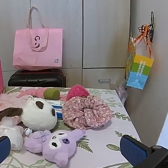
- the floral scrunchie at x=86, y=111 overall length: 11.3cm
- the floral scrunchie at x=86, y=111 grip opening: 7.2cm
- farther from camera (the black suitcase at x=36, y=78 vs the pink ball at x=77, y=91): The black suitcase
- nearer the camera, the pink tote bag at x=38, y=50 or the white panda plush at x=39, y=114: The white panda plush
